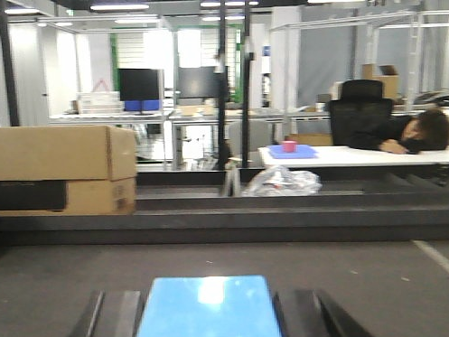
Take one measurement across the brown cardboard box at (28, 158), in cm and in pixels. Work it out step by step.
Physical size: about 21.0 cm
Opposite edges: (28, 127), (28, 214)
Apparent size = 214 - 127 = 87 px
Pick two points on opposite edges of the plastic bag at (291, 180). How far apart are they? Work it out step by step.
Physical size: about 26.0 cm
Opposite edges: (251, 181), (319, 180)
Apparent size = sqrt((319 - 251)^2 + (181 - 180)^2) = 68 px
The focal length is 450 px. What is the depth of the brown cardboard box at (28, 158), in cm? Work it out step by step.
Depth = focal length * physical size / apparent size = 450 * 21.0 / 87 = 108.6 cm
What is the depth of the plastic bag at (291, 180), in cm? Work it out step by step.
Depth = focal length * physical size / apparent size = 450 * 26.0 / 68 = 172.1 cm
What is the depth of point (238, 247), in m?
1.04
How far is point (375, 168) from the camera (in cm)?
195.4
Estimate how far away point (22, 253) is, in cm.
105.8
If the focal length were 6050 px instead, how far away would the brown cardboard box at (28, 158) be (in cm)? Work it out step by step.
Depth = focal length * physical size / apparent size = 6050 * 21.0 / 87 = 1460.3 cm
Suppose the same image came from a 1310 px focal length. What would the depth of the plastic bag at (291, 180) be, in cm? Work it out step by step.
Depth = focal length * physical size / apparent size = 1310 * 26.0 / 68 = 500.9 cm
